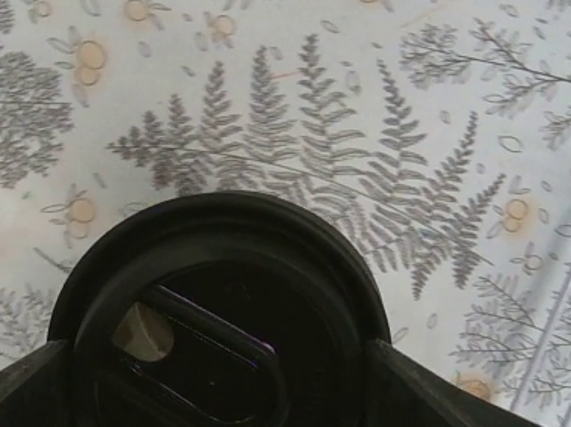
**Question:** How much does the wrist need to advance for the fingertips to be even with the round black plastic lid? Tell me briefly.
**Answer:** Looks like 0.7 centimetres.

